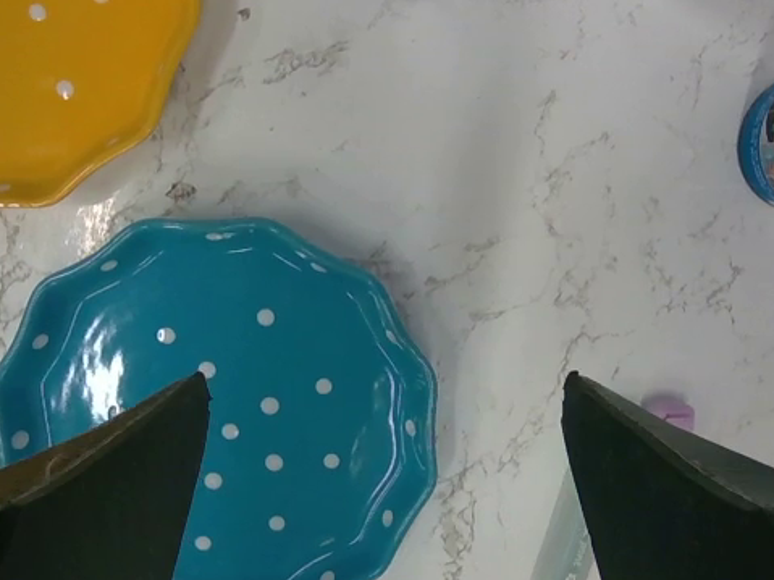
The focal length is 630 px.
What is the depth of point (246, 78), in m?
0.278
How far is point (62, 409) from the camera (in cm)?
28.4
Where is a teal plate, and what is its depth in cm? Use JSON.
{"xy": [320, 466], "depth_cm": 29.9}
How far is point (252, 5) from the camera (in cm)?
27.3
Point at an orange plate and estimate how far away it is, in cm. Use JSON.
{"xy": [33, 33], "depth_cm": 25.9}
